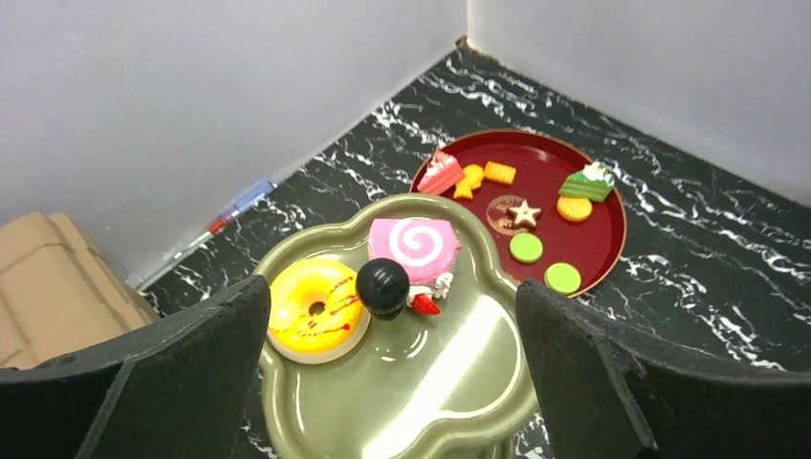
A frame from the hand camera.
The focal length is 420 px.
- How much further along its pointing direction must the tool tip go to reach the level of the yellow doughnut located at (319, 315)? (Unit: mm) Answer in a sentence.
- The gripper's remaining advance to be level with the yellow doughnut located at (319, 315) is 40 millimetres.
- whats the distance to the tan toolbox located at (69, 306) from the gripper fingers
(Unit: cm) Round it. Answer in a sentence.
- The tan toolbox located at (69, 306) is located 32 centimetres from the end effector's fingertips.
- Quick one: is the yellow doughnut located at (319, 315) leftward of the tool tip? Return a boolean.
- True
